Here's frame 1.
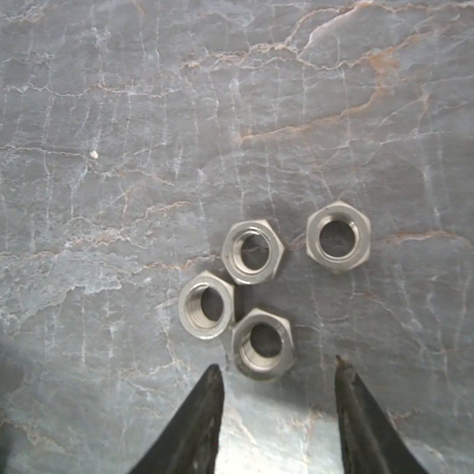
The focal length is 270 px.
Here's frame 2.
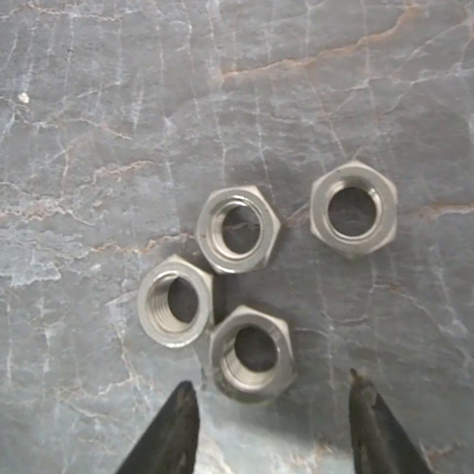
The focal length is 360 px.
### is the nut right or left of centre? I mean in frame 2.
right

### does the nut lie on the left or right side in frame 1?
right

